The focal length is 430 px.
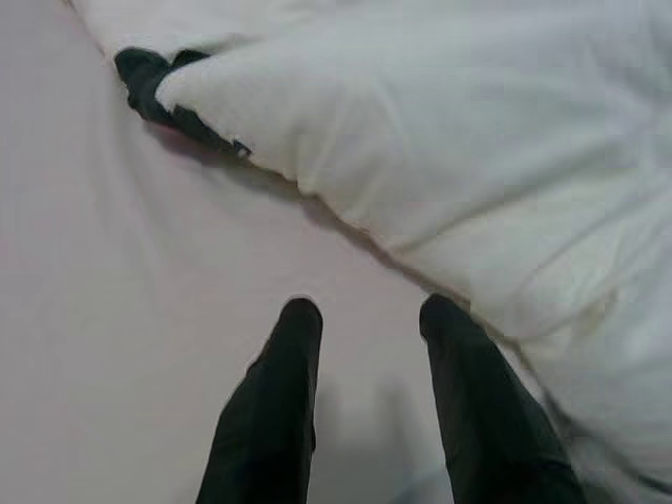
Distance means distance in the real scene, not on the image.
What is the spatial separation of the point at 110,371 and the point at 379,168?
0.658ft

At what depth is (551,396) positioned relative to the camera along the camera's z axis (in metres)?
0.230

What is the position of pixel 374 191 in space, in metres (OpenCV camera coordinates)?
(0.020, -0.034, 0.245)

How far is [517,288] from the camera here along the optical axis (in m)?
0.217

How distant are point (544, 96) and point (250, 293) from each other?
0.204 m

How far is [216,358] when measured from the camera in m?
0.261

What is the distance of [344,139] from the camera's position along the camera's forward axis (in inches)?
9.21

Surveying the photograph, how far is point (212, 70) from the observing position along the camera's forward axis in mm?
272

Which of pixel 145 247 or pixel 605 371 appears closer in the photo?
pixel 605 371

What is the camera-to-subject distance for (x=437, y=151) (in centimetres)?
21.7

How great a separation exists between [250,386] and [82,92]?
0.475 metres

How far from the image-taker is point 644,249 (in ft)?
0.685

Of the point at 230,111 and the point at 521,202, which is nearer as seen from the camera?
the point at 521,202

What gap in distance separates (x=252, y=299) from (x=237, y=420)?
0.717ft

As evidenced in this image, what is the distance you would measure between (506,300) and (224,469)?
190 mm

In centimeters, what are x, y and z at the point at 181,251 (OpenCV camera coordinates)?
(-11.3, 0.0, 30.8)

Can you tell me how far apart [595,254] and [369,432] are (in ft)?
0.489

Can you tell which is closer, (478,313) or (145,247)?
(478,313)

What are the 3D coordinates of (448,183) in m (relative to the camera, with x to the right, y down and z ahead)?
(0.057, -0.035, 0.223)

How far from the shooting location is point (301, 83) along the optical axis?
0.771 ft

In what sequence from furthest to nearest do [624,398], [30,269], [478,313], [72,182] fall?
[72,182] > [30,269] > [478,313] > [624,398]

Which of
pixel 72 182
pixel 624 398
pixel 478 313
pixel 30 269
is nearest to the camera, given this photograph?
pixel 624 398

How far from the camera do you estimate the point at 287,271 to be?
11.45 inches
